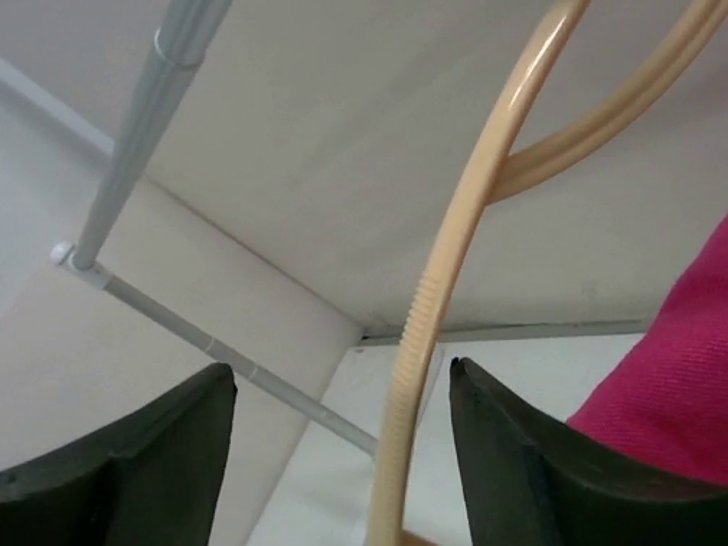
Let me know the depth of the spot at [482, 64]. Looks like 44.6 centimetres.
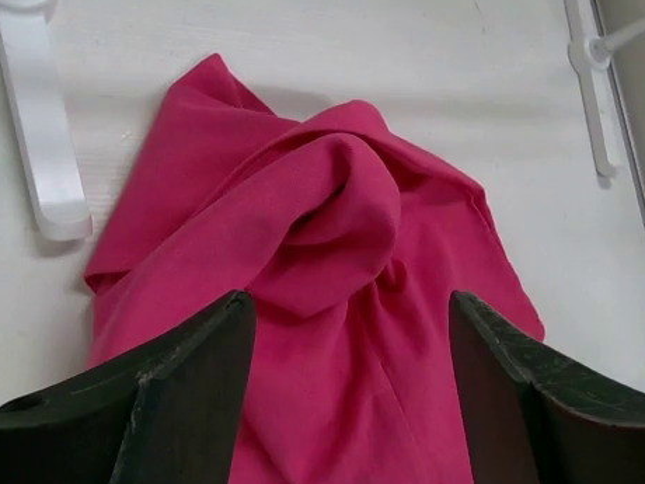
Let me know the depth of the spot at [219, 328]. Looks like 11.7 centimetres.
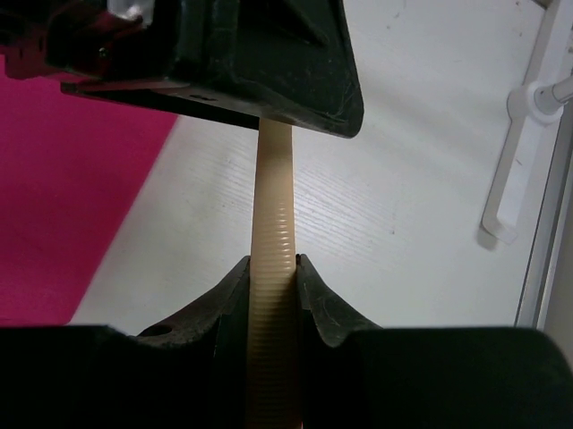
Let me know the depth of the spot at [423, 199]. Looks like 37.9 centimetres.
